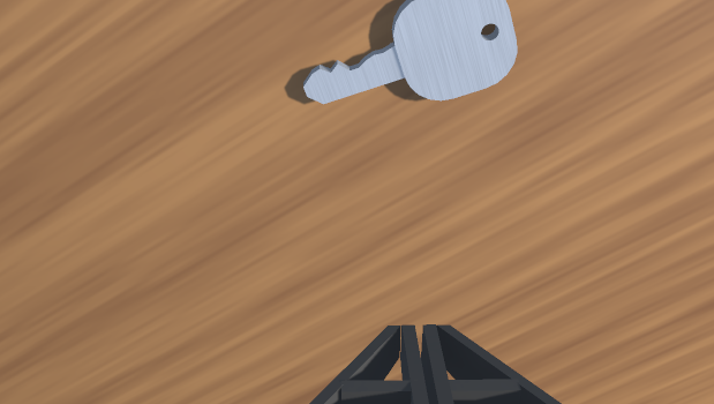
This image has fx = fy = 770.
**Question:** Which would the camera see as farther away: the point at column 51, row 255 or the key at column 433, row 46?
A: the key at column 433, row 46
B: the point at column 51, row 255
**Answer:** B

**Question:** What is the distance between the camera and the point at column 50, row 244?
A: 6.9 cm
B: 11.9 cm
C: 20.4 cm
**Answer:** C

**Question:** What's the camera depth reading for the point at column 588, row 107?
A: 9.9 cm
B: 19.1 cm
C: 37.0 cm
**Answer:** B

